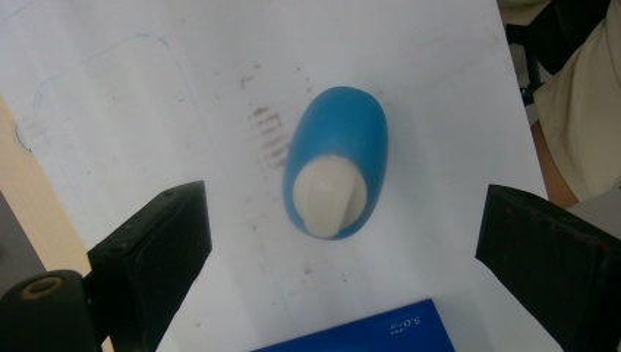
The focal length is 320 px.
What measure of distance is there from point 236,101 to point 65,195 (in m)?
0.222

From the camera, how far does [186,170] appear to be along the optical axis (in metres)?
0.338

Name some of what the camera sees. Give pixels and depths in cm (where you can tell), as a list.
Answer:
- blue bottle [337,166]
- white cap [330,194]
- white sheet [147,110]: 32.9 cm
- blue box [366,333]: 32.0 cm

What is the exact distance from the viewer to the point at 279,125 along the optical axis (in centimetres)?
32.1

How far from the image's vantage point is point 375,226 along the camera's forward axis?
0.332 metres

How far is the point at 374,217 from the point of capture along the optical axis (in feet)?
1.085

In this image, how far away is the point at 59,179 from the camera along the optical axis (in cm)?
34.6

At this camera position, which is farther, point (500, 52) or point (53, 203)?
point (53, 203)

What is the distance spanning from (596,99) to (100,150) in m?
0.608

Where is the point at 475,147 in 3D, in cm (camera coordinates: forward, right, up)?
(31.3, 16.5, 2.8)

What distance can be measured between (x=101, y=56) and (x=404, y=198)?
344mm

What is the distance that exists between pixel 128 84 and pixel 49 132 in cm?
10.5

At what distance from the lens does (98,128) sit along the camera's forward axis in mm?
336

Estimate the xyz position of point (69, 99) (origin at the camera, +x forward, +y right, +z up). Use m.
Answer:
(0.331, -0.253, 0.081)

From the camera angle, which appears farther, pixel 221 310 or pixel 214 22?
pixel 221 310

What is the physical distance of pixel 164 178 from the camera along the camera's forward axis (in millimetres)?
340

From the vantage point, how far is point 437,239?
0.330m
